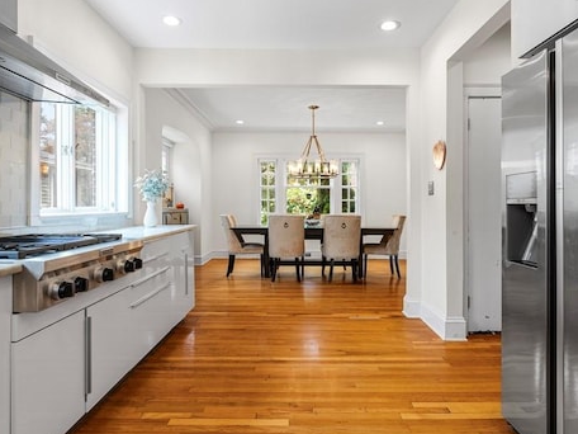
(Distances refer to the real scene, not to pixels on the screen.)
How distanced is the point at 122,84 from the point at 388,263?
18.8 feet

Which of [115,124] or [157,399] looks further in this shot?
[115,124]

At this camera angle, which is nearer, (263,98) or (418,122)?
(418,122)

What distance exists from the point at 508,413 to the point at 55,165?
3245 millimetres

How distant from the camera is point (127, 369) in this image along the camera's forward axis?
8.54 ft

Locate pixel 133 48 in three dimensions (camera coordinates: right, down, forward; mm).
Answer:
(-1491, -1637, 4219)

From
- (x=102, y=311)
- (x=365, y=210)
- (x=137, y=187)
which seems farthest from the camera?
(x=365, y=210)

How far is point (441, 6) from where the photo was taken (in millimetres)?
3166

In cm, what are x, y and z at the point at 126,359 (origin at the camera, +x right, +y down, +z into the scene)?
(-94, 83, 258)

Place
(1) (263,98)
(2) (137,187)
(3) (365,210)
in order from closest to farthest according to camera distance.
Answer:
(2) (137,187) < (1) (263,98) < (3) (365,210)

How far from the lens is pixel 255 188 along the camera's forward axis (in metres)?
8.86

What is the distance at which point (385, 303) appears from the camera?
467cm

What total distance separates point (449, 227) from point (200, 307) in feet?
8.92

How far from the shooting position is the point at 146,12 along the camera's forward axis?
344 cm

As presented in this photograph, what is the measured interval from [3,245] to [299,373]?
178 cm

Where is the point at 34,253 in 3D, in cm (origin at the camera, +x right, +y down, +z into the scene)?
(-102, 14, 182)

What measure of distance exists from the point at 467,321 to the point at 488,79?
2065mm

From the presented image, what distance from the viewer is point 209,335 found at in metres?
3.62

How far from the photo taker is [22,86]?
2441 mm

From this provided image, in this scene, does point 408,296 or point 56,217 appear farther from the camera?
point 408,296

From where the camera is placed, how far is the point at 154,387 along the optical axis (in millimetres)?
2615

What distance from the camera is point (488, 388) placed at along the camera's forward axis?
2.43 metres

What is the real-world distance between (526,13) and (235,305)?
12.6ft
